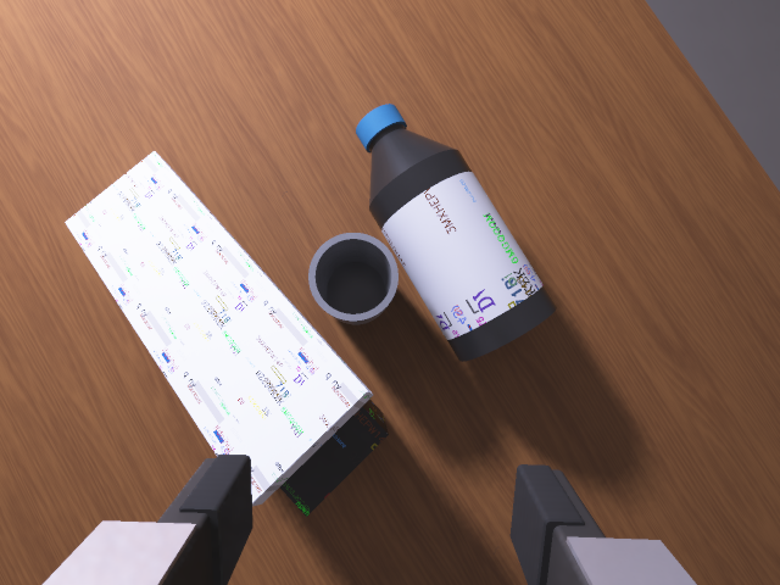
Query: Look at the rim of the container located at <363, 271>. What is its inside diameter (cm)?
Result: 4.0 centimeters
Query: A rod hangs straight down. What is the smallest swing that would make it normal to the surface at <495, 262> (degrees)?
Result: 9 deg
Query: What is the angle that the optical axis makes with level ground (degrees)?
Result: 82 deg
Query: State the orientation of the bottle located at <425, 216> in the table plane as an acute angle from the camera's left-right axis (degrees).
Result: 59 deg
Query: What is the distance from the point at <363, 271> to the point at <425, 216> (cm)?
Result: 7.1 centimeters
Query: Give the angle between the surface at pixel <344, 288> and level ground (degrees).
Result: 0 deg
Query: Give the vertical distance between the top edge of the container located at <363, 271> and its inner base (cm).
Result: 6.0 centimeters
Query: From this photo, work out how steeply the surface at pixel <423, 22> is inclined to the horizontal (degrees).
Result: 0 deg
